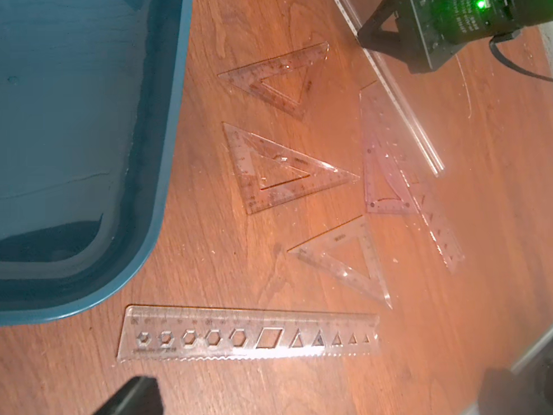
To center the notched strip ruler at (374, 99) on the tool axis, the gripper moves 51 millimeters to the right and 28 millimeters down.
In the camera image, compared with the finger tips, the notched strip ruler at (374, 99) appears higher.
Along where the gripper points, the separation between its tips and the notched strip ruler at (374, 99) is 311 millimeters.
